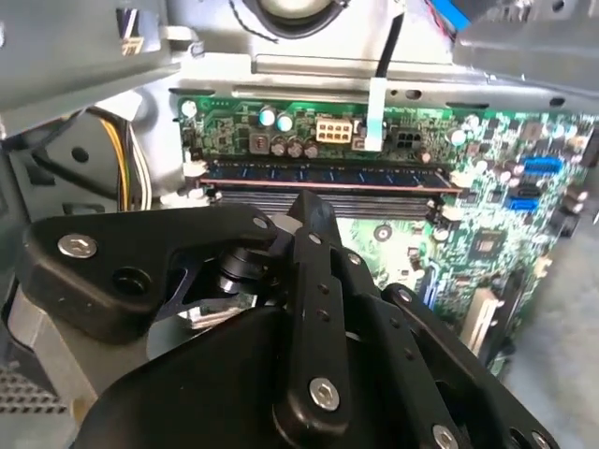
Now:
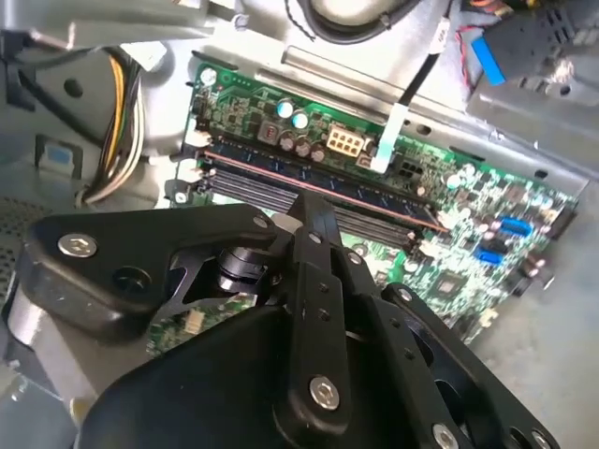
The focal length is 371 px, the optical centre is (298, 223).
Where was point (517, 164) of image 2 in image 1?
[525, 99]
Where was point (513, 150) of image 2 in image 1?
[515, 86]
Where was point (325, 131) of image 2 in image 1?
[313, 126]
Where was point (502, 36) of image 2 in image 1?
out of view
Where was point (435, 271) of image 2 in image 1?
[469, 233]
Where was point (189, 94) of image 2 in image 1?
[178, 129]
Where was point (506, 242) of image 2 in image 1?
[538, 184]
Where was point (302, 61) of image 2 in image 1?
[274, 65]
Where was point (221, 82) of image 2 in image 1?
[202, 110]
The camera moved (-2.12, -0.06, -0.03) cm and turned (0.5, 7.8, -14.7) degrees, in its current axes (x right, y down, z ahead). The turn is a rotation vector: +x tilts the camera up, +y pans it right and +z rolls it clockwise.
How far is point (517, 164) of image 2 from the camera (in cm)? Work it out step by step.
Same point in image 1: (525, 99)
Lens distortion: small
With the camera's turn undone = (525, 99) rotated by (-0.5, -7.8, 14.7) degrees = (482, 162)
Disparity in x = 482 - 517 = -35 px
Pixels from centre = 482 - 298 = 184 px
Depth = (focal length × move right - pixels from centre × move ahead) / disparity = (371 × (-2.12) - 184 × (-0.03)) / (-35) = (-786.52 - (-5.52)) / (-35) = -781 / (-35) = 22.3 cm
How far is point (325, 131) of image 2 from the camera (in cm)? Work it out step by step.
Same point in image 1: (313, 126)
Lens distortion: small
With the camera's turn undone = (313, 126) rotated by (-0.5, -7.8, 14.7) degrees = (287, 130)
Disparity in x = 287 - 325 = -38 px
Pixels from centre = 287 - 298 = -11 px
Depth = (focal length × move right - pixels from centre × move ahead) / disparity = (371 × (-2.12) - (-11) × (-0.03)) / (-38) = (-786.52 - 0.33) / (-38) = -786.85 / (-38) = 20.7 cm
